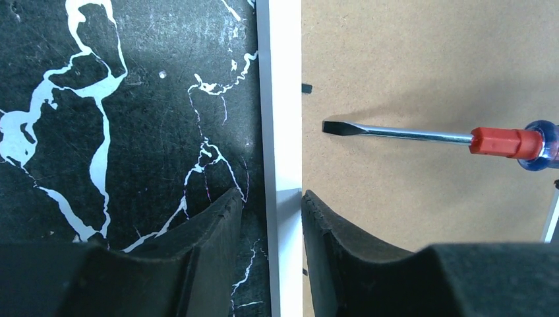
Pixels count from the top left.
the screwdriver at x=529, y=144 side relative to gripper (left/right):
right
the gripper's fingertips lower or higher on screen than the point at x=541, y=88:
lower
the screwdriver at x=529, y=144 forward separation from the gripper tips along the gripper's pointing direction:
0.6 centimetres
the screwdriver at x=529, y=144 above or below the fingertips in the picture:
above
